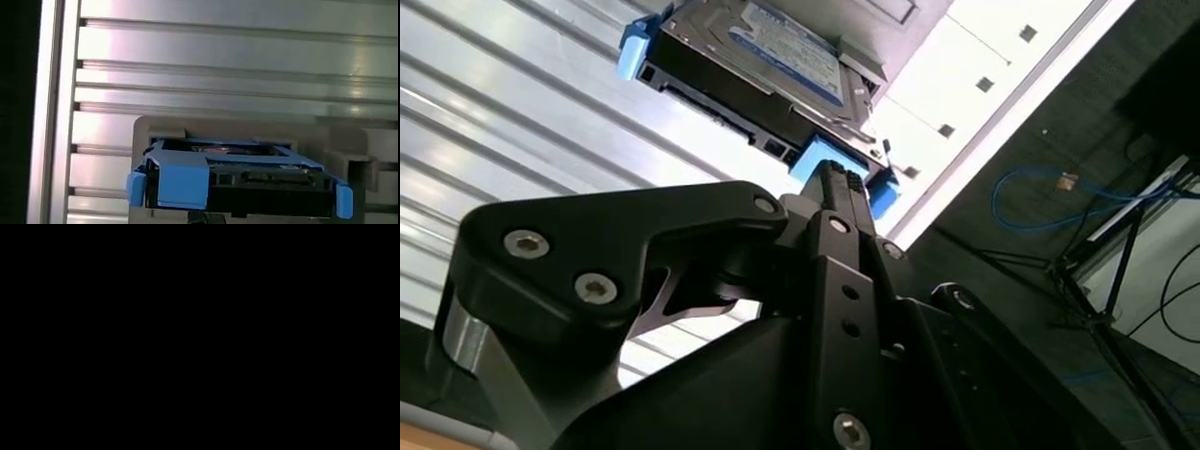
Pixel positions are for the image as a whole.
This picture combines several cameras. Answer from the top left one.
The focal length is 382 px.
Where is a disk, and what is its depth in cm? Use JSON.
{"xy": [237, 184], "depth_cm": 20.3}
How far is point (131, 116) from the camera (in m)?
0.357
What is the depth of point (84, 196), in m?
0.355
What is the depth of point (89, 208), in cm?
35.4
